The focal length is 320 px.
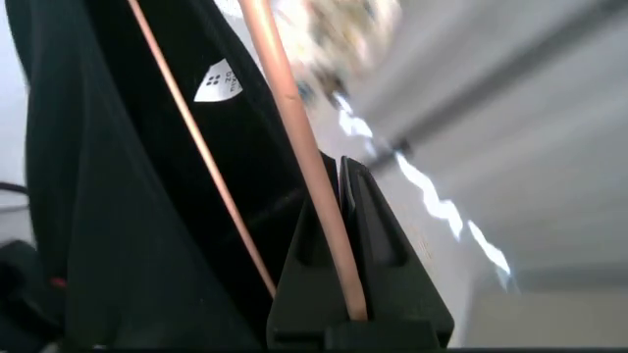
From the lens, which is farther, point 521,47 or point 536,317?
point 536,317

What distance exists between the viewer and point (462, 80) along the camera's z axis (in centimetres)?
116.4

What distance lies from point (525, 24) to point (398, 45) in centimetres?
41.4

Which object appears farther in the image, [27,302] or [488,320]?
[488,320]

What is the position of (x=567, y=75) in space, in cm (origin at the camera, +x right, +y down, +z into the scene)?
(80.5, -31.1, 97.2)

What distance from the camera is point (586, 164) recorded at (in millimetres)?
1134

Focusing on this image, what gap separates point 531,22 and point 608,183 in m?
0.69

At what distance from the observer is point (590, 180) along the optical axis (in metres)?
1.17

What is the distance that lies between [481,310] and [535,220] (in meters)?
0.50

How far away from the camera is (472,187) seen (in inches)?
59.04

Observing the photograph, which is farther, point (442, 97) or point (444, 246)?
point (444, 246)

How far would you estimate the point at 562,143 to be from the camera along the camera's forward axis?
1.13m

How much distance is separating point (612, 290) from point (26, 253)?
180.8 centimetres

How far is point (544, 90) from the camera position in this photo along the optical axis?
1040 mm

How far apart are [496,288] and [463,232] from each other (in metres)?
0.31

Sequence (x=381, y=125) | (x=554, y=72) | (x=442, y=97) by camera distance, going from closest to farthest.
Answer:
1. (x=554, y=72)
2. (x=442, y=97)
3. (x=381, y=125)

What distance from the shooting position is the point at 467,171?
1444 millimetres

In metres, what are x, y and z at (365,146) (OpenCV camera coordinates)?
(0.270, -0.142, 1.544)

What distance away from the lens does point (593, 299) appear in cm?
117.1

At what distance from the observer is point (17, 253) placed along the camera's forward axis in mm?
670

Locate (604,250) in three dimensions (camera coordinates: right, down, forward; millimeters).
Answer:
(1266, 322, 1332)

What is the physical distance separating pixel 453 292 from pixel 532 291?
33.5cm

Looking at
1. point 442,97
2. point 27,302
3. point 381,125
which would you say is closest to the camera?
point 27,302
